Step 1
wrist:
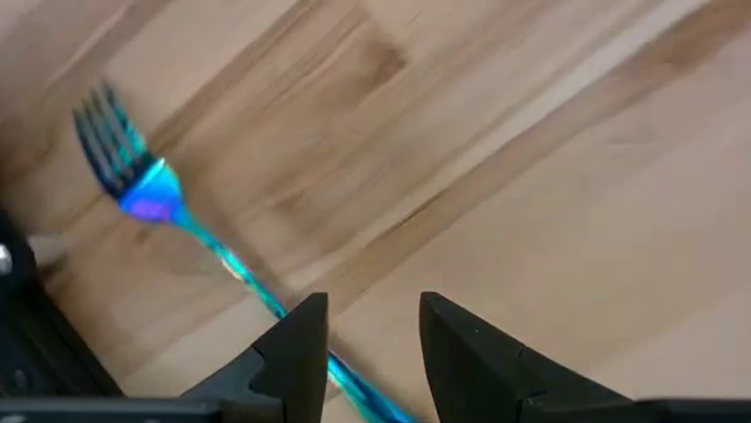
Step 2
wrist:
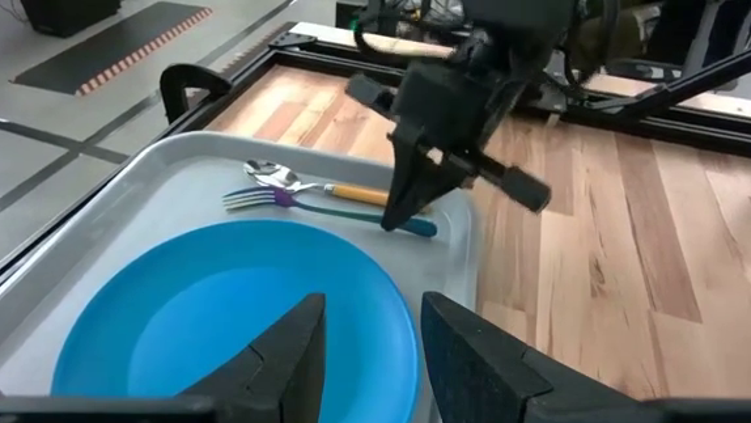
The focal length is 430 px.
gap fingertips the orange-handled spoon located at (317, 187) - 34.6 centimeters
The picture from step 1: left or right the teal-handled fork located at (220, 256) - Left
